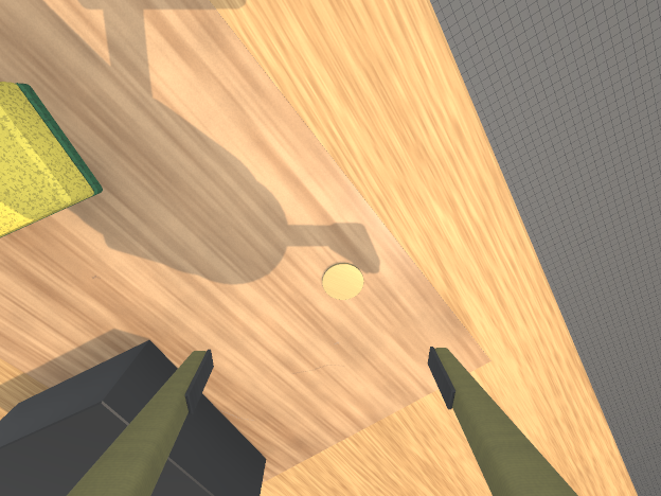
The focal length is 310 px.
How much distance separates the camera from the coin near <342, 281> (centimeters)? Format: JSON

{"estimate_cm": 18.8}

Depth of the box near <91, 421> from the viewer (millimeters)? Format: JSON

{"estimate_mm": 167}

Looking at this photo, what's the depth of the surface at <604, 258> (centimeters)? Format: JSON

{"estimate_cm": 94.1}

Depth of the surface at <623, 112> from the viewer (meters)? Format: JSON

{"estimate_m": 0.776}

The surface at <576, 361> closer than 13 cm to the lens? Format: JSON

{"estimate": false}

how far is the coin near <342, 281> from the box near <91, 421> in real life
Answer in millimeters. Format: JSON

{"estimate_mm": 159}

